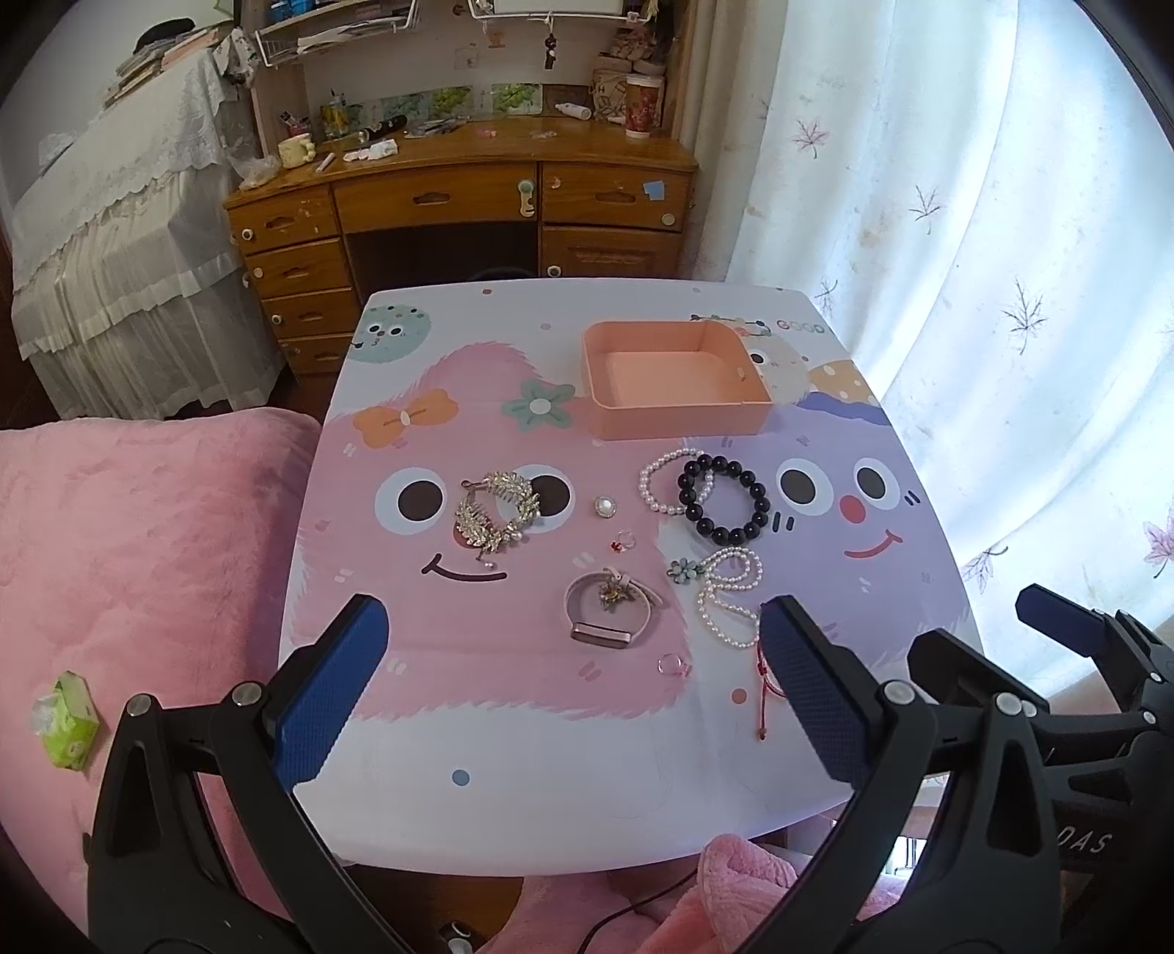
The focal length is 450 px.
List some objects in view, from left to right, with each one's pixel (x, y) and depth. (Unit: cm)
yellow mug: [295, 152], 80.6 cm
gold leaf bracelet: [472, 522], 37.5 cm
wooden desk: [552, 197], 89.4 cm
pink plastic box: [643, 379], 48.6 cm
black bead bracelet: [721, 536], 36.8 cm
white pearl bracelet: [750, 576], 35.8 cm

